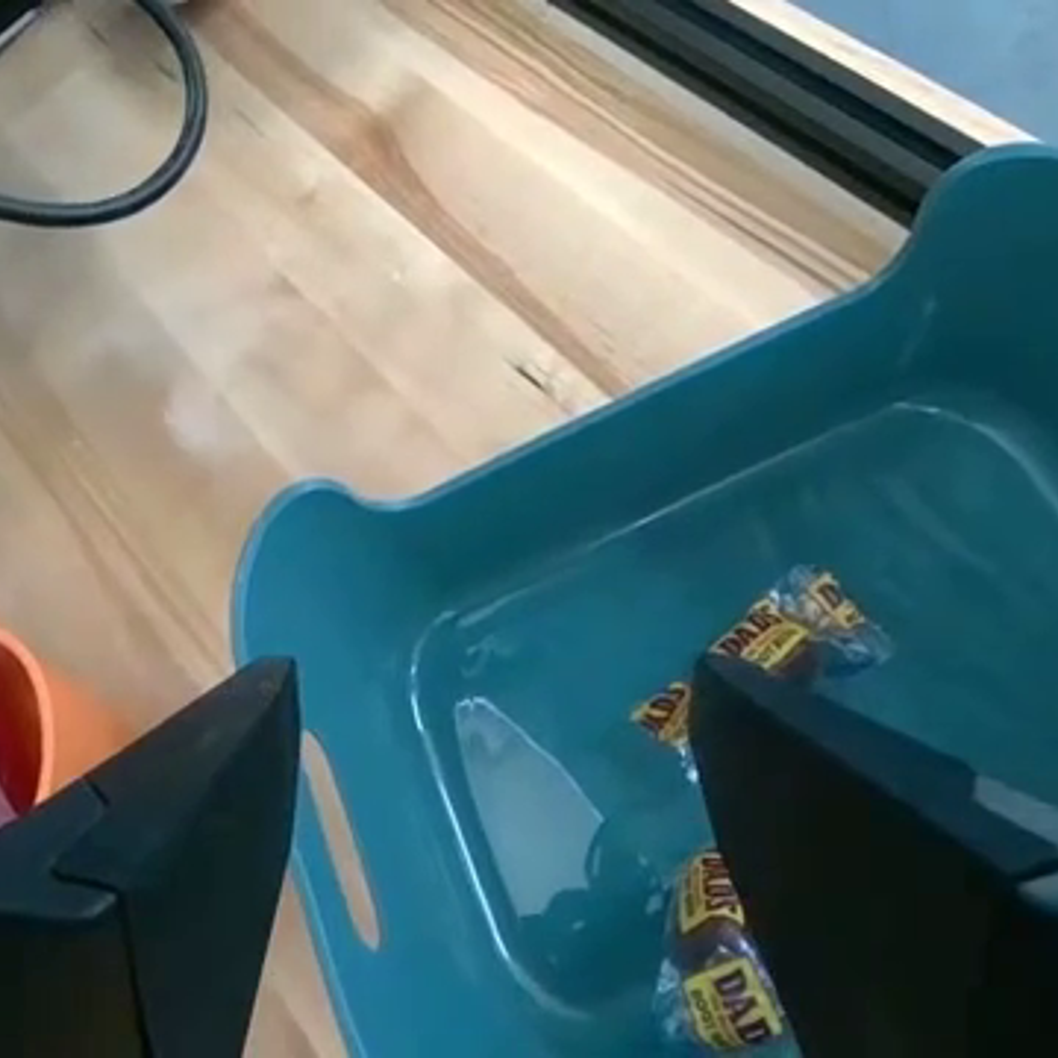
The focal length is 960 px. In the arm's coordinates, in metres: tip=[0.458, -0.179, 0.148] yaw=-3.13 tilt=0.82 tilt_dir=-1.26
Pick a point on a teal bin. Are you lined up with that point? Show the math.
Teal bin: pixel (988, 265)
Going straight down, the gripper lands at: (638, 830)
Gap right in the picture ≈ 0.090 m
Gap up in the picture ≈ 0.112 m
Picture right, in the arm's axes = (cos(yaw), sin(yaw)) = (cos(-3.13), sin(-3.13)) = (-1.000, -0.012)
Picture up, in the arm's axes = (-sin(yaw), cos(yaw)) = (0.012, -1.000)
Move = gap right × picture right + gap up × picture up = 0.090 × (-1.000, -0.012) + 0.112 × (0.012, -1.000) = (-0.089, -0.113) m
Target = tip + move = (0.458, -0.179) + (-0.089, -0.113) = (0.369, -0.292) m
Length of the move = √((-0.089)² + (-0.113)²) = 0.144 m
Lined up (within 0.02 m)? 0.144 ≥ 0.02, so no
